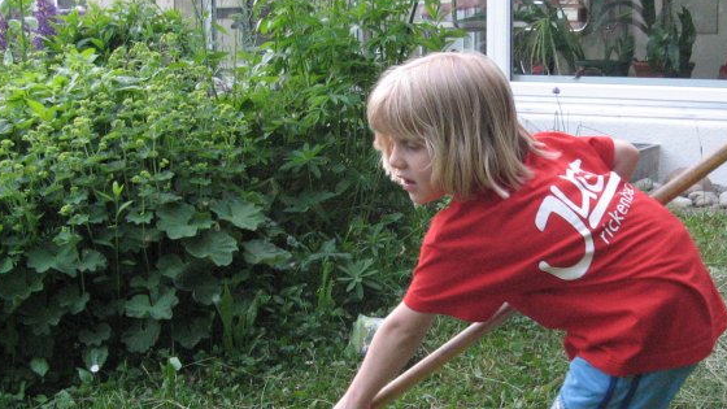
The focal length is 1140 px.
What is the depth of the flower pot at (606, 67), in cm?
701.6
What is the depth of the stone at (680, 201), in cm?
615.2
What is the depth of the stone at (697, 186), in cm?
632.4
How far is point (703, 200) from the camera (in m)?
6.14
